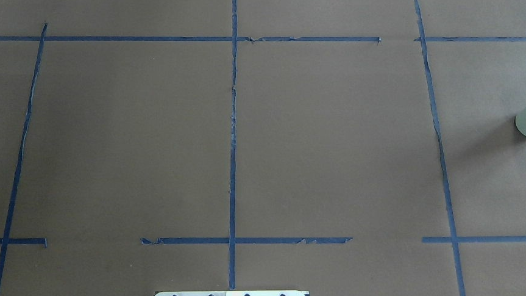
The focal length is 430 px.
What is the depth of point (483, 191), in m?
0.792
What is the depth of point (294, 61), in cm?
88.2
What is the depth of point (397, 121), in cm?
83.6
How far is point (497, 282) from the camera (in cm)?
73.6
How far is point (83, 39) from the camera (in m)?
0.893
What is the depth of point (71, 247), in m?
0.750
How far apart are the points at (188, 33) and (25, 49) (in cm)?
33.8
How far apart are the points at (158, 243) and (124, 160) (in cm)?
16.5
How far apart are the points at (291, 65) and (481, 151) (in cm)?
40.1
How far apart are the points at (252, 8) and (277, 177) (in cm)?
36.6
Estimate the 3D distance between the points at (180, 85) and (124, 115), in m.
0.122
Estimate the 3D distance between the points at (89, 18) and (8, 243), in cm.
46.1
